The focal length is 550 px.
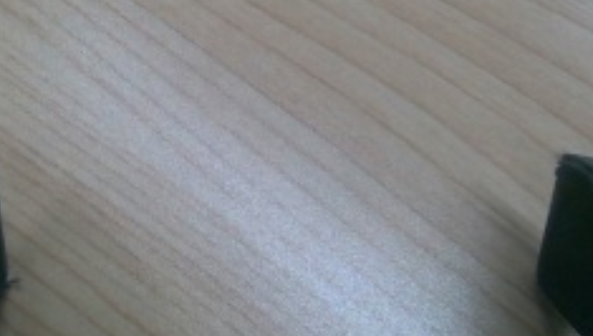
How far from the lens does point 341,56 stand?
118mm

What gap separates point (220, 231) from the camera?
0.100 meters

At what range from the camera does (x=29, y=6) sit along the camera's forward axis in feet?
0.375

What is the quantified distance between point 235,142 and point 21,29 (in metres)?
0.055

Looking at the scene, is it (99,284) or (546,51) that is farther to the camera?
(546,51)

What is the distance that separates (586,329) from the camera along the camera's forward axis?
8.7 cm

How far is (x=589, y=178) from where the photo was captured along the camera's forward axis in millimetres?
82

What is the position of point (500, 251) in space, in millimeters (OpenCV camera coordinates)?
(36, 15, 105)

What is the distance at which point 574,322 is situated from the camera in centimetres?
9.2

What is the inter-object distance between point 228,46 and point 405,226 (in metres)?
0.051

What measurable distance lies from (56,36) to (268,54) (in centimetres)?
4.6

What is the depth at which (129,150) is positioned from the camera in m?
0.104

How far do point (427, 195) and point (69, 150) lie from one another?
0.069 m

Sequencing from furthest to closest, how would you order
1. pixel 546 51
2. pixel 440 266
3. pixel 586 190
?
pixel 546 51, pixel 440 266, pixel 586 190

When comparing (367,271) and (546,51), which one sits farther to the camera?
(546,51)

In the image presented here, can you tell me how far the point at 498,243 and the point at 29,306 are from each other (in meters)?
0.084

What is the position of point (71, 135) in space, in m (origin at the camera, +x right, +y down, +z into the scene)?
(-0.045, -0.006, 0.104)

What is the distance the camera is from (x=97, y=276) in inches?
3.72

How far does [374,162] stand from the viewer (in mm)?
109

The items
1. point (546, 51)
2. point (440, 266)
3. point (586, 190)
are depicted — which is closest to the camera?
point (586, 190)

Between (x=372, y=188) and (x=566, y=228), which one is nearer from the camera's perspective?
(x=566, y=228)

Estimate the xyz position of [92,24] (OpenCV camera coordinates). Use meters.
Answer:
(-0.045, -0.032, 0.114)
